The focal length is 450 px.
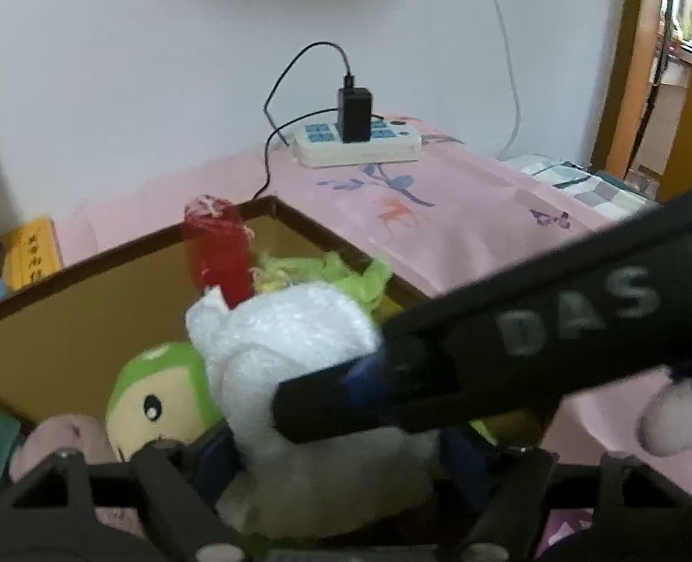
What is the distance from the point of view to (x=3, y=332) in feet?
0.61

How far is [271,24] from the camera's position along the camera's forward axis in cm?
52.3

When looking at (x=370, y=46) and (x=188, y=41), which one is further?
(x=370, y=46)

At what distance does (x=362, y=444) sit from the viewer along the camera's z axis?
12.5cm

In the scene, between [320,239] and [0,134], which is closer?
[320,239]

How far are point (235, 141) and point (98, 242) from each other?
9.60 inches

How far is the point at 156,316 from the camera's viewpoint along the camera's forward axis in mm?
248

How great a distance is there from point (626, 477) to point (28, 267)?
1.595 ft

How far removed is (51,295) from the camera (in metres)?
0.20

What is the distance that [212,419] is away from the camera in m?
0.16

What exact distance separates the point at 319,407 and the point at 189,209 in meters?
0.15

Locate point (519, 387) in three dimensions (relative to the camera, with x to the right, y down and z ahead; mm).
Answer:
(23, 14, 55)

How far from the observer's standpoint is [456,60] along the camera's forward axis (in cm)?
76.1

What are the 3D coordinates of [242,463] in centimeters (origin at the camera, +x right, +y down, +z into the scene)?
(-3.3, 5.6, 12.9)

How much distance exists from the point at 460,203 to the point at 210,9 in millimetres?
387

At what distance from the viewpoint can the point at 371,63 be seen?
2.146ft

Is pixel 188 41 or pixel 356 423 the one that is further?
pixel 188 41

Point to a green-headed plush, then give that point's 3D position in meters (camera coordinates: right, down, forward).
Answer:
(159, 391), at (-0.077, 0.044, 0.170)
